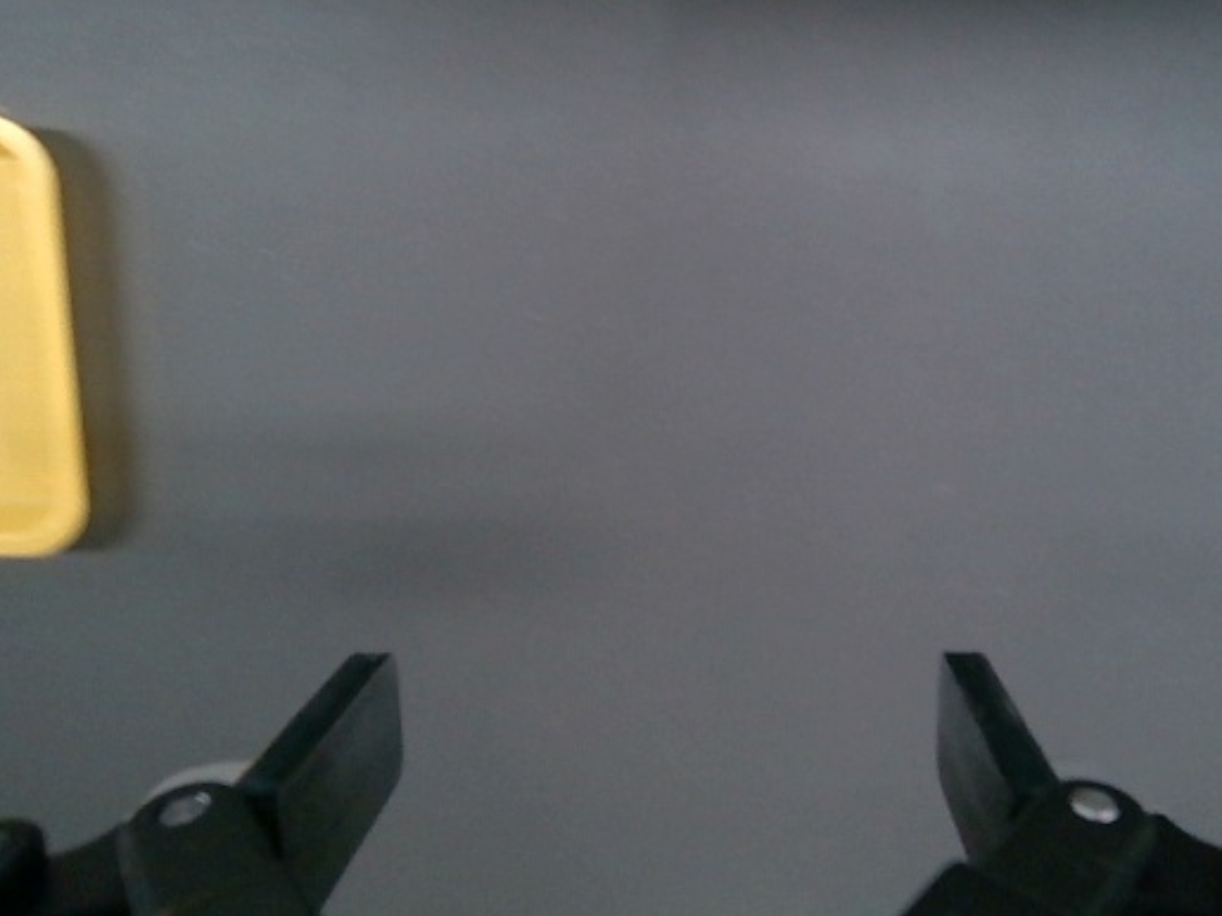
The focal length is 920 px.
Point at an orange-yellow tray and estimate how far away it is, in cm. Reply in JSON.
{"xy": [17, 478], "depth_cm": 57.2}
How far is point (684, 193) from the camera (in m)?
0.570
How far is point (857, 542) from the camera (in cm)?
61.6
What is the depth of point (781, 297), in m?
0.584
